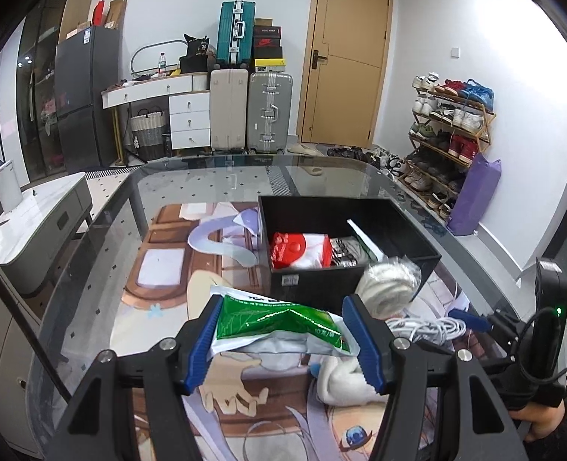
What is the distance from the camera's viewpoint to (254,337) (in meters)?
0.10

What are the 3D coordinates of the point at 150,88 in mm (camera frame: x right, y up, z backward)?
(-1060, 1141, -1339)

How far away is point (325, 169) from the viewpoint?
2.133 feet

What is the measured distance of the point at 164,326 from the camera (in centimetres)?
18.6

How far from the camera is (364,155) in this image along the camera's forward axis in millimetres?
1218

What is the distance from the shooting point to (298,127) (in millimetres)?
2274

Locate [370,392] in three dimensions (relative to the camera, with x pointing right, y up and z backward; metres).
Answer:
(0.063, -0.118, -0.129)

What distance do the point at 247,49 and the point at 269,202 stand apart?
1.82 meters

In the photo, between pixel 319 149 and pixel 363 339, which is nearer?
pixel 363 339

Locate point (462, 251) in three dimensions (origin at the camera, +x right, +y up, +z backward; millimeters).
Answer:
(350, -37, -347)

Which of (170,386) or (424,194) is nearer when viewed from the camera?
(170,386)

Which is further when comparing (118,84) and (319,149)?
(319,149)

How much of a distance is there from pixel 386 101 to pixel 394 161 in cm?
88.7

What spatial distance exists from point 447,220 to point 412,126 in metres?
0.80

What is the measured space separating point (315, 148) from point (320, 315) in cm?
231.7

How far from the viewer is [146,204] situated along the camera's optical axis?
17.66 inches

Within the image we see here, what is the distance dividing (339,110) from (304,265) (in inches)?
97.44

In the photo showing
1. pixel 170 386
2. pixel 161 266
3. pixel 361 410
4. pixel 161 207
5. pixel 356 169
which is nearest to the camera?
pixel 170 386

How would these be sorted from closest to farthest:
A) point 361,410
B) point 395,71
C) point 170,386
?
point 170,386
point 361,410
point 395,71

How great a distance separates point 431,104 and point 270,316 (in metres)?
1.85

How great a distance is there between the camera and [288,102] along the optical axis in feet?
5.39

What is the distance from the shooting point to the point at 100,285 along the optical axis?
21.4 cm

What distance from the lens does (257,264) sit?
0.27 meters
